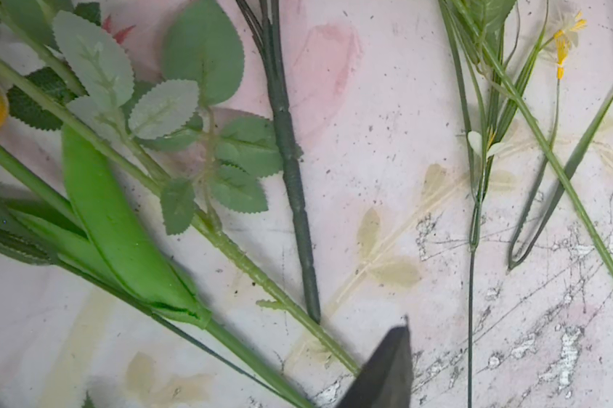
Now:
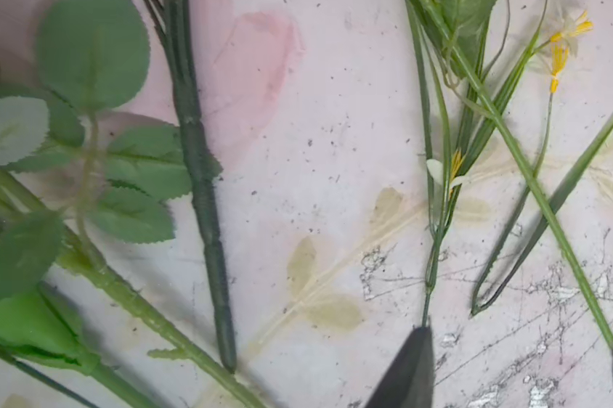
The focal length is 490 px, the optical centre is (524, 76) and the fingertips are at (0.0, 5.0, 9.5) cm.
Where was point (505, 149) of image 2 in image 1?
[526, 128]
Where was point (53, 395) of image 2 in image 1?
[173, 350]
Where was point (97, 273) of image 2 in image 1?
[216, 234]
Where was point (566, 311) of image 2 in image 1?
[585, 266]
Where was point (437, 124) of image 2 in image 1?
[473, 104]
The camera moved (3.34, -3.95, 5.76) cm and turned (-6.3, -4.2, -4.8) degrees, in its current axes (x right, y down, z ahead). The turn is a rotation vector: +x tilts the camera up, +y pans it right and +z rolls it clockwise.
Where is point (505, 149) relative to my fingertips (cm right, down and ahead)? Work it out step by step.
In image 1: (526, 128)
Lens distortion: small
Corrected for the turn = (526, 128) rotated by (6.3, 4.2, 4.8) degrees = (560, 76)
Disparity in y = 76 - 149 = -73 px
Pixels from centre = 76 - 76 = 0 px
Depth = (focal length * move down - pixels from centre * move ahead) / disparity = (490 * (-3.95) - 0 * 5.76) / (-73) = (-1935.5 - 0) / (-73) = -1935.5 / (-73) = 26.5 cm
Right of the camera: about -1.0 cm
Down from the camera: about 3.7 cm
From the fingertips = (right, down, depth) - fingertips = (-1.0, 3.7, 26.5) - (0.0, 5.0, 9.5) = (-1.0, -1.3, 17.0) cm
Is that point where the fingertips would close? no
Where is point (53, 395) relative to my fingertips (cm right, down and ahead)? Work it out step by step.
In image 1: (173, 350)
Lens distortion: small
Corrected for the turn = (173, 350) rotated by (6.3, 4.2, 4.8) degrees = (223, 247)
Disparity in x = 223 - 53 = 170 px
Pixels from centre = 223 - 524 = -301 px
Depth = (focal length * move right - pixels from centre * move ahead) / disparity = (490 * 3.34 - (-301) * 5.76) / 170 = (1636.6 - (-1733.76)) / 170 = 3370.36 / 170 = 19.8 cm
Right of the camera: about -19.1 cm
Down from the camera: about 12.1 cm
From the fingertips = (right, down, depth) - fingertips = (-19.1, 12.1, 19.8) - (0.0, 5.0, 9.5) = (-19.1, 7.1, 10.3) cm
Is that point where the fingertips would close? no
